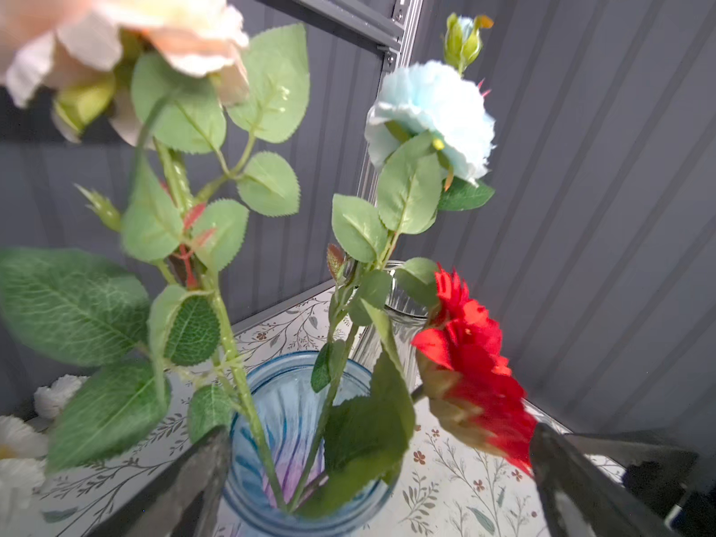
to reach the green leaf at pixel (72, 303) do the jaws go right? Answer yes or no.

no

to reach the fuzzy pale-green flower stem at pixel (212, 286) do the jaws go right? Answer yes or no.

no

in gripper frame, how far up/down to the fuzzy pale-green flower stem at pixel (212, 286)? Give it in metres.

You'd move 0.027 m up.

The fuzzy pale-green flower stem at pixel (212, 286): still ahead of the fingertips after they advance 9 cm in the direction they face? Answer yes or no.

no

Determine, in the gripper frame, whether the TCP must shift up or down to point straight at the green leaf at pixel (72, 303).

It's up in the gripper's frame.

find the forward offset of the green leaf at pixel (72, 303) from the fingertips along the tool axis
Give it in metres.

0.027 m from the fingertips.

